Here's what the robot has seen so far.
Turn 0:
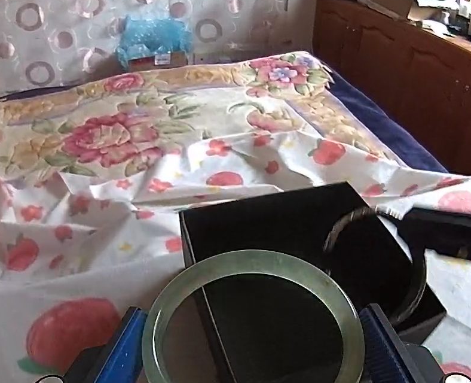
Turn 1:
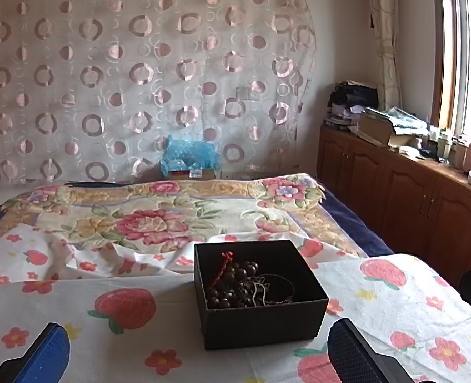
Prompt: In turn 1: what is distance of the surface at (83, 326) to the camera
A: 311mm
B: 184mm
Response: A

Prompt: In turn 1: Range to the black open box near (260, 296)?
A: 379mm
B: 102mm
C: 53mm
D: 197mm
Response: A

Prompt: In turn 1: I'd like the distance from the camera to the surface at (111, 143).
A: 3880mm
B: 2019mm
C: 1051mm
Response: B

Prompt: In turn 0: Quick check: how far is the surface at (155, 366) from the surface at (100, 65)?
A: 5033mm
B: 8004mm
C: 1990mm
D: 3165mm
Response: C

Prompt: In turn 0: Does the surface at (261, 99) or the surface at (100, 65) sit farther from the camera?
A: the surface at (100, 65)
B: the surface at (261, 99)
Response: A

